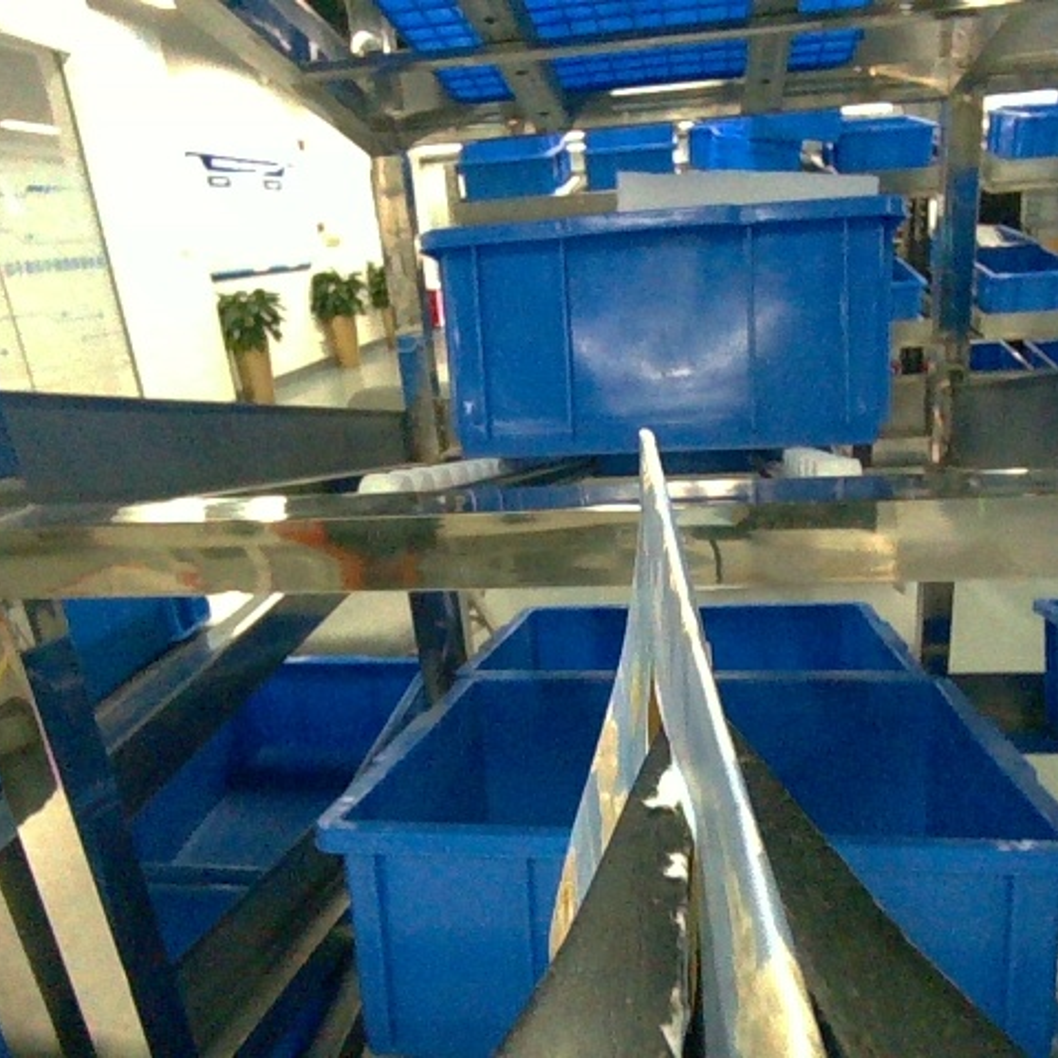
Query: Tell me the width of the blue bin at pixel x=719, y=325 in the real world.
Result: 16.9 centimeters
